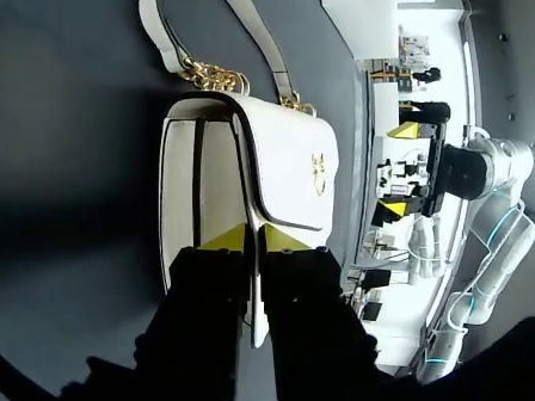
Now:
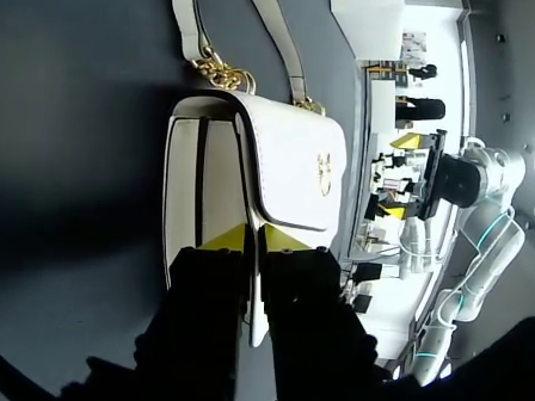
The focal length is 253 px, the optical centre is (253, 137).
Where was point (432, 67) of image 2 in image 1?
[436, 70]
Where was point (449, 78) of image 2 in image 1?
[453, 80]
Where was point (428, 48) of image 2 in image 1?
[430, 51]
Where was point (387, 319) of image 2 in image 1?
[398, 326]
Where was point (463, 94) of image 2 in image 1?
[468, 96]
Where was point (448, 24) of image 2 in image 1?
[449, 26]
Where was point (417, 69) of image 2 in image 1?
[420, 73]
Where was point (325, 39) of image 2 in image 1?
[318, 41]
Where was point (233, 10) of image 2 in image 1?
[211, 9]
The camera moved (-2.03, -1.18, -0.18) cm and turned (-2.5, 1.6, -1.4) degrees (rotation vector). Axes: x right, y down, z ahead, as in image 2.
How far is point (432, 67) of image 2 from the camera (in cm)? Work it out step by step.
In image 1: (436, 70)
Lens distortion: too large to triangulate
Estimated depth ≈ 369.7 cm
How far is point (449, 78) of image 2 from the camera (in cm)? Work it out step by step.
In image 1: (453, 80)
Lens distortion: too large to triangulate
Estimated depth ≈ 375.2 cm
